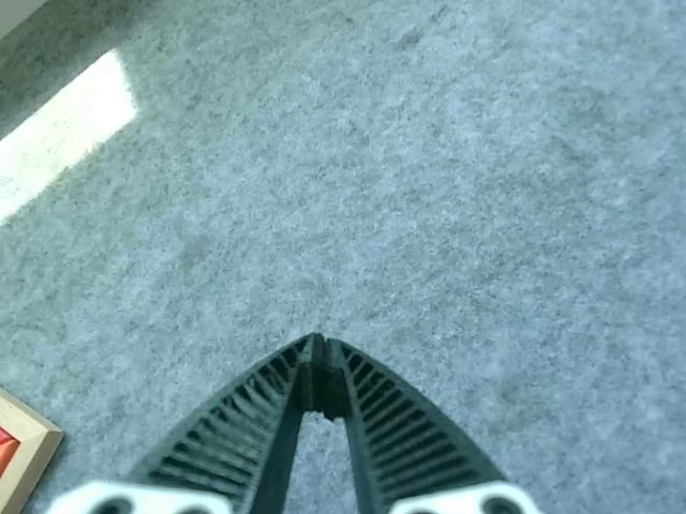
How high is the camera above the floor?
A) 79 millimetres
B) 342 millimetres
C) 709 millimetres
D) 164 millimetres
D
